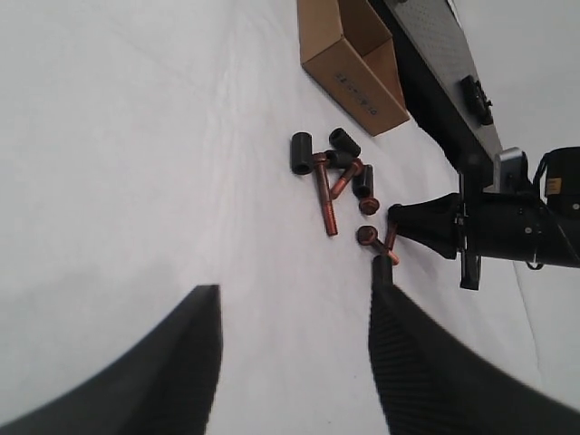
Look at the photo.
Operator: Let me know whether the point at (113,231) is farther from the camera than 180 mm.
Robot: yes
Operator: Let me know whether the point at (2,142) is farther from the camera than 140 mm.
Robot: yes
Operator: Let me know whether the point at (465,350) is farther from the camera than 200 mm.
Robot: no
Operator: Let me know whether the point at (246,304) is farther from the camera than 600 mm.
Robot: no
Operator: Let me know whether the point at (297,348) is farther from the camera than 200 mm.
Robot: yes
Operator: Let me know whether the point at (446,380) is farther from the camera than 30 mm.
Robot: yes
